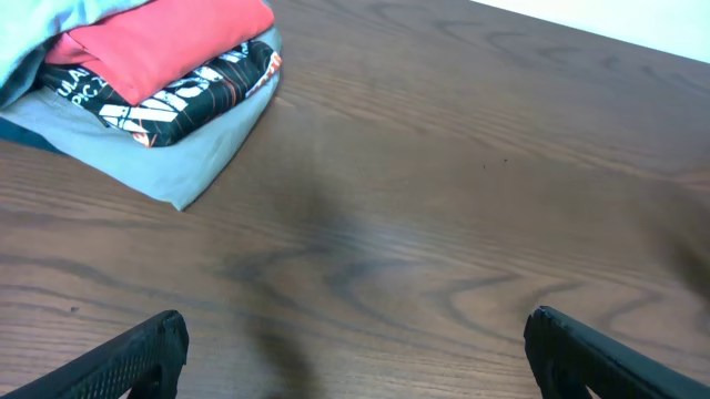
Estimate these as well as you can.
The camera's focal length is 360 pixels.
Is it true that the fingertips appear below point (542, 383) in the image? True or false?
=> False.
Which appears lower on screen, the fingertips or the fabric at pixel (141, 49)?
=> The fingertips are lower in the photo.
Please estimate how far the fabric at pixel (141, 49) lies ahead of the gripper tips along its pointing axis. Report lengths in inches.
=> 11.1 inches forward.
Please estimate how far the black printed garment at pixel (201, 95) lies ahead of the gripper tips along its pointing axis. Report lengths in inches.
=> 11.6 inches forward.
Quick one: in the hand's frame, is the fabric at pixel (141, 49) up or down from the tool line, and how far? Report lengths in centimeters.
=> The gripper should go 5.2 centimeters up.
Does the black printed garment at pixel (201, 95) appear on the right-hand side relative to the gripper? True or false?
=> False.
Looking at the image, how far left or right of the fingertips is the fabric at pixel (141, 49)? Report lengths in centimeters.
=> Looks like 19.7 centimeters to the left.
